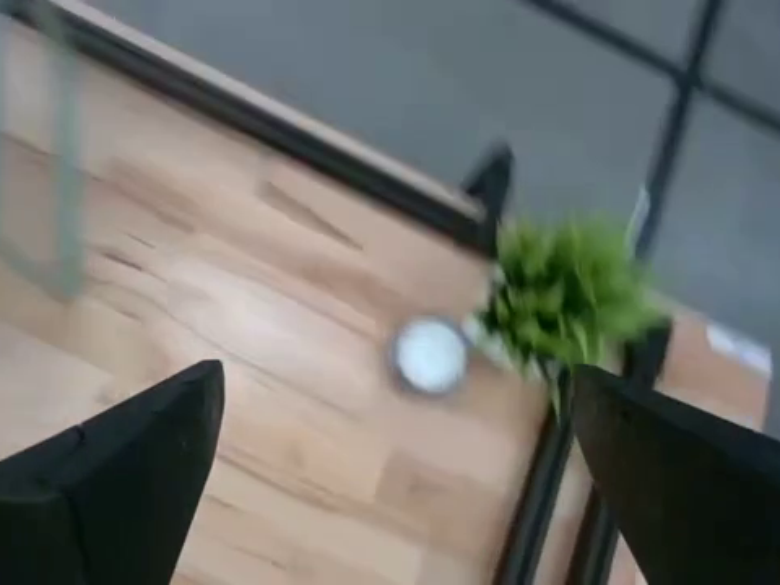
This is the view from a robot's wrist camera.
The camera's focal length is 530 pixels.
What distance is the green plant at 569,293 from the robot's fingertips? No need to be exact. Reply in plain English.
Answer: Close to 9 inches.
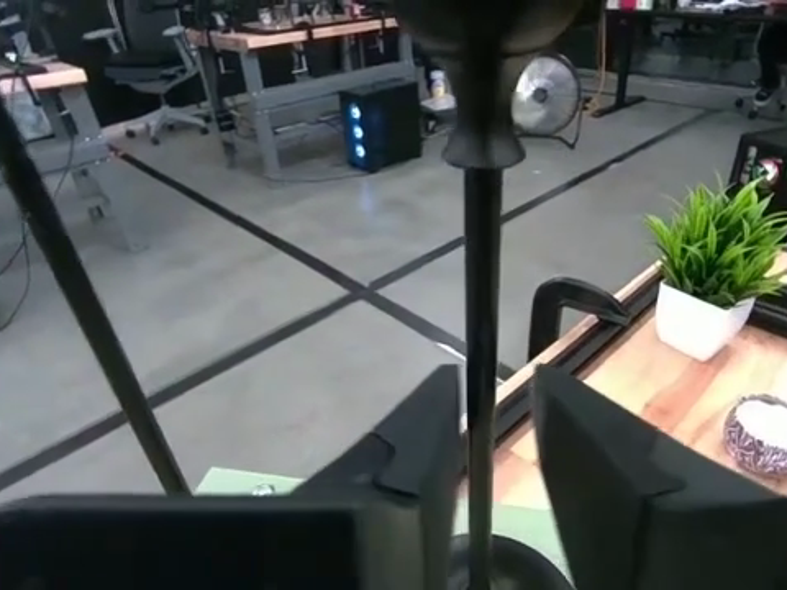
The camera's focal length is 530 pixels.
What distance is the potted plant at 718,271 from the robot's fingertips? No need to be exact. Reply in plain English.
Answer: Close to 16 inches.
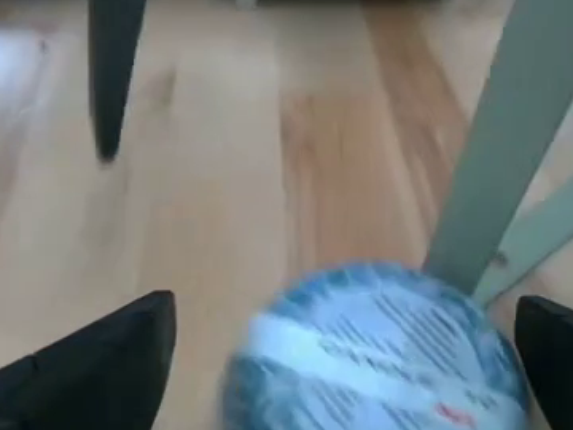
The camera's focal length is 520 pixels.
What distance is the blue speckled candle at 378,387 from the robot's fingertips? No need to be exact. Reply in plain English.
Answer: Close to 1 inch.
